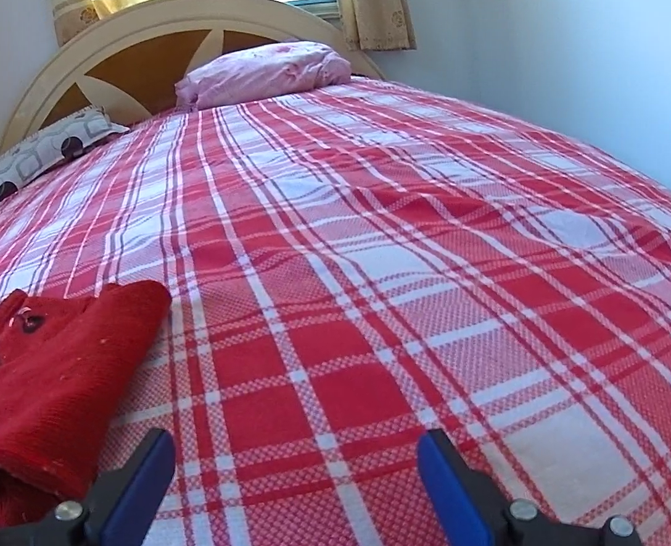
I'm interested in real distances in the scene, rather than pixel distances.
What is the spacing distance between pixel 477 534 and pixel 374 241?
0.709 feet

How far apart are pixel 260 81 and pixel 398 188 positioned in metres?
0.92

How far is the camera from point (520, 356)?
158 mm

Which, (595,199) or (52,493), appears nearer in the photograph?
(52,493)

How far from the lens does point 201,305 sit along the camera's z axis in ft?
0.72

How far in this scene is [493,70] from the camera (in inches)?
62.21

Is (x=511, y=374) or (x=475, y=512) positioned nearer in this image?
(x=475, y=512)

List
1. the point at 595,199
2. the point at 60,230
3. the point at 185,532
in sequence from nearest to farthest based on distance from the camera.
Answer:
the point at 185,532 → the point at 595,199 → the point at 60,230

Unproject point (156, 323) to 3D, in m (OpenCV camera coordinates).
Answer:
(-0.105, 0.027, 0.202)

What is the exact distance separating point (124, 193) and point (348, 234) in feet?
1.29

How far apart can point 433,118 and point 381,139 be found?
0.18m

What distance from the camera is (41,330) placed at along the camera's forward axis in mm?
223

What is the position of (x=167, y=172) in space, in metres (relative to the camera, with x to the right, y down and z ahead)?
(-0.251, -0.163, 0.526)

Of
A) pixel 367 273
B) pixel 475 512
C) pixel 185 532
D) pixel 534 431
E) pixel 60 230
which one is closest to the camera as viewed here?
pixel 475 512

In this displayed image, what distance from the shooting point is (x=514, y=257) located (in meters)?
0.23

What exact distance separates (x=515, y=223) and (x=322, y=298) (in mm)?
174

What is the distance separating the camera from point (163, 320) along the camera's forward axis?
0.21 meters

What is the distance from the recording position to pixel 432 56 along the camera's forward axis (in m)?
1.59

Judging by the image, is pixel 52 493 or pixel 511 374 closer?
pixel 52 493

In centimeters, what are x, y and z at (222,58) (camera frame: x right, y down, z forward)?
(-36.9, -78.3, 115.3)

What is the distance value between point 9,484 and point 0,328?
0.21 m

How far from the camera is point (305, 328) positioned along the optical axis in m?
0.19

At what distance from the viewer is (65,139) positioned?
98.2 cm
